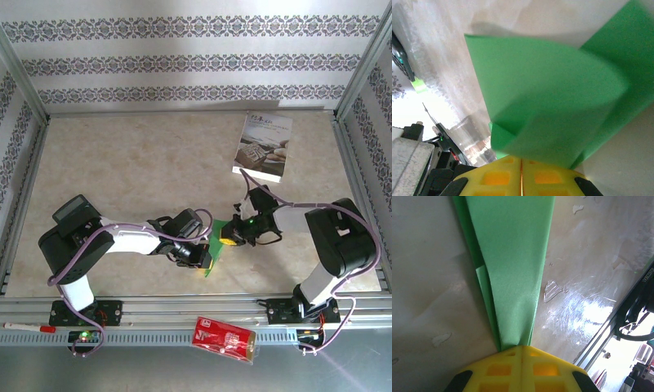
Along the camera's viewing axis, the folded green paper at (510,257) is 6.5 cm out.
The lateral shift required before the jaws line up with the folded green paper at (510,257) is 0.5 cm to the left.
The vertical component of the folded green paper at (510,257)'s offset from the gripper axis, in the wrist image, is 5.7 cm up.
